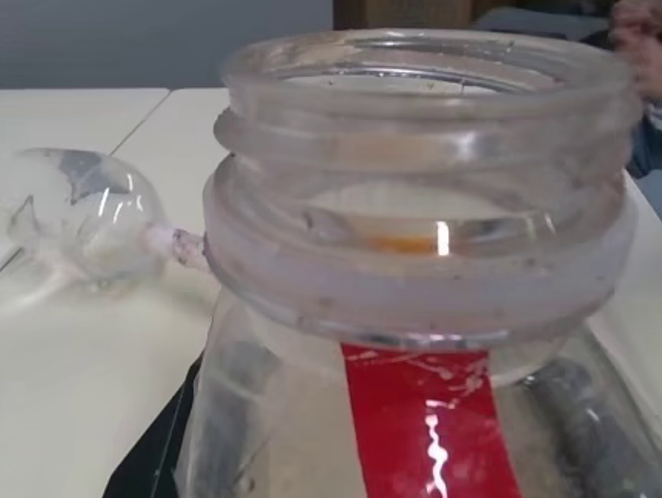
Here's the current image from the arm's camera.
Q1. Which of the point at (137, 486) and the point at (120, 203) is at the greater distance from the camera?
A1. the point at (120, 203)

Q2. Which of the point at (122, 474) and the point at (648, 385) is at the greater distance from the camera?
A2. the point at (648, 385)

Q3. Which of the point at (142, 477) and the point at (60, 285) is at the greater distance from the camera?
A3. the point at (60, 285)

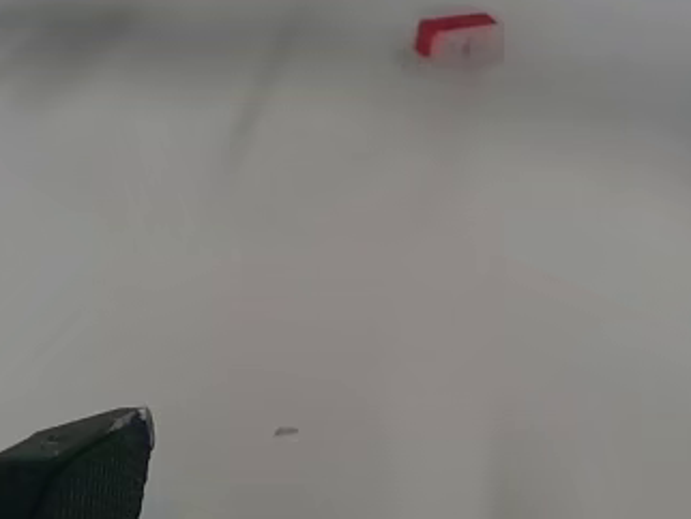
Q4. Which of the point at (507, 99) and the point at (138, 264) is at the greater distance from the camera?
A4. the point at (507, 99)

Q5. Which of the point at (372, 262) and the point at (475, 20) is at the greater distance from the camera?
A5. the point at (475, 20)

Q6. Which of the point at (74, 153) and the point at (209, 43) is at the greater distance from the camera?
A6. the point at (209, 43)

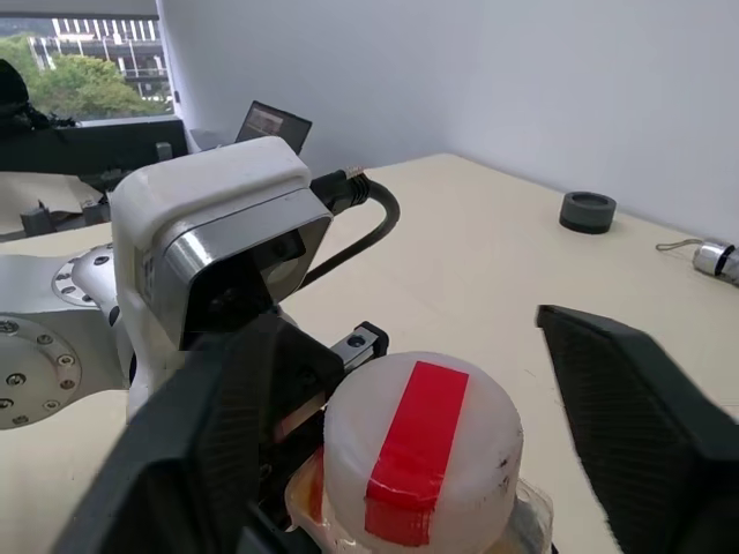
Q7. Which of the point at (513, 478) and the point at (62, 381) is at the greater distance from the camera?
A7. the point at (62, 381)

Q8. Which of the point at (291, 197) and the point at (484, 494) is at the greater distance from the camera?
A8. the point at (291, 197)

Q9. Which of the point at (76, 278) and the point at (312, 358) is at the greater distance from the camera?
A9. the point at (76, 278)

